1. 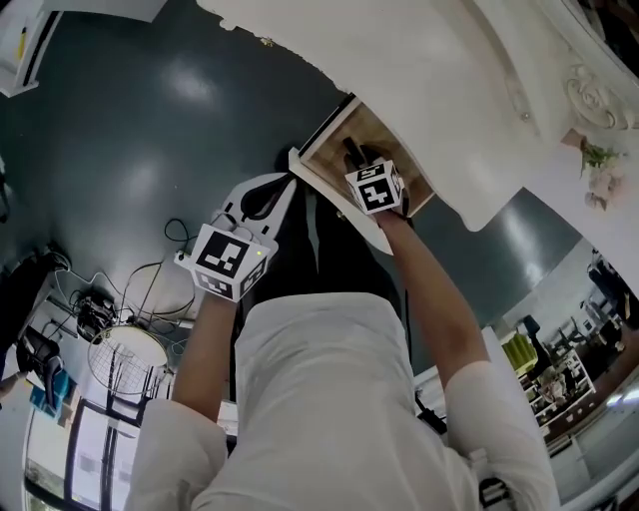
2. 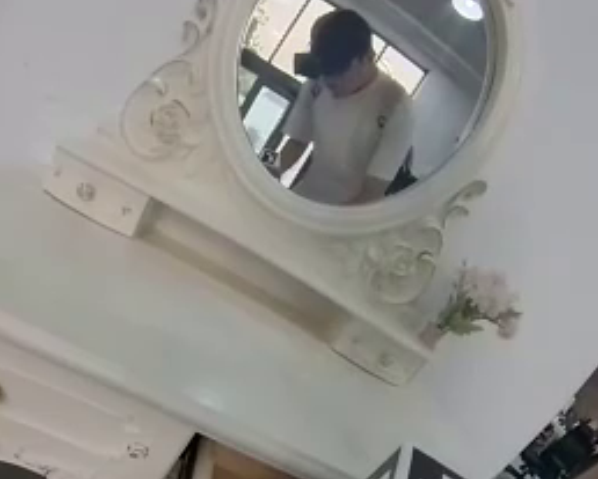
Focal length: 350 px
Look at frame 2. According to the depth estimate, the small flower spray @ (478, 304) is 60.4cm from the camera.
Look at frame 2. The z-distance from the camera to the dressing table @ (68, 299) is 30.9cm.
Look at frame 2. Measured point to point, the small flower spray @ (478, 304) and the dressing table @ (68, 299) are 64.0cm apart.
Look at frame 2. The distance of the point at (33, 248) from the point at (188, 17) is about 46.2cm.
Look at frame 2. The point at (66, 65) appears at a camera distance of 56.3cm.
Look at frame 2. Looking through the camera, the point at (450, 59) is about 65.1cm away.
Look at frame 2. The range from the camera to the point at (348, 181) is 67.4cm.
